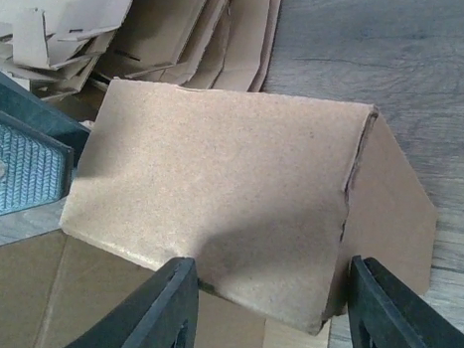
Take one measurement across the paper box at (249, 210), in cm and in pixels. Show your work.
Physical size ≈ 5.1 cm
Opposite edges: (239, 304), (262, 94)
Apparent size = √((262 - 239)² + (304 - 94)²) = 211 px
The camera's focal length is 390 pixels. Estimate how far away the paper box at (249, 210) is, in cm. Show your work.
Distance = focal length · physical size / apparent size = 390 · 5.1 / 211 = 9.4 cm
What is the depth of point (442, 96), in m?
0.26
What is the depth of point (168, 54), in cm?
35.9
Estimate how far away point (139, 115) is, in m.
0.12
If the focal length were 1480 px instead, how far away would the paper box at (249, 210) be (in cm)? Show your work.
Distance = focal length · physical size / apparent size = 1480 · 5.1 / 211 = 35.8 cm
